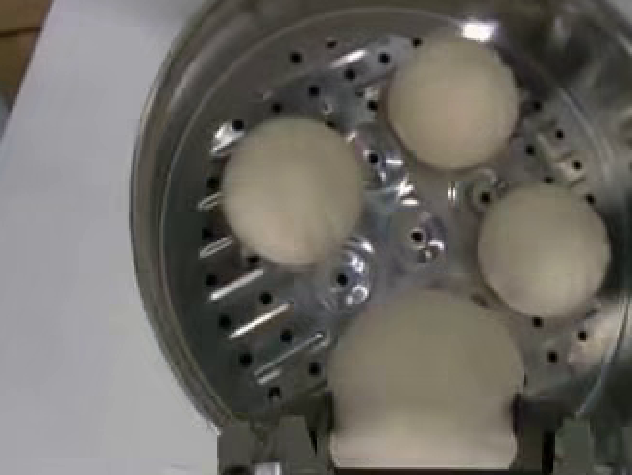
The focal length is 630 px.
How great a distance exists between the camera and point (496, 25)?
35.8 centimetres

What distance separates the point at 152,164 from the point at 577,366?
0.785ft

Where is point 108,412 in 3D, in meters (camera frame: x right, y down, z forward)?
(-0.144, 0.123, 0.457)

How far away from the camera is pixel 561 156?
1.164ft

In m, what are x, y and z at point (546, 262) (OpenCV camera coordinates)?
(0.118, 0.013, 0.311)

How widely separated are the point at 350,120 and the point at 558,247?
135mm

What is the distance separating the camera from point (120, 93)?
1.659 feet

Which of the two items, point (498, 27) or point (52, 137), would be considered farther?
point (52, 137)

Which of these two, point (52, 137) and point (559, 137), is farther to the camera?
point (52, 137)

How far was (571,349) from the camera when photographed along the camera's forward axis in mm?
328

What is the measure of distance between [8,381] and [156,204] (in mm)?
244

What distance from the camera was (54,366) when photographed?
1.509 ft

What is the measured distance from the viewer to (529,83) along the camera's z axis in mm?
360

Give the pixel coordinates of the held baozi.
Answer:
[425,379]

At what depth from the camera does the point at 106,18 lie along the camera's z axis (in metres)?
0.52

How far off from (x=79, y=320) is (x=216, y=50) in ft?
0.79

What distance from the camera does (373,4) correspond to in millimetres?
357
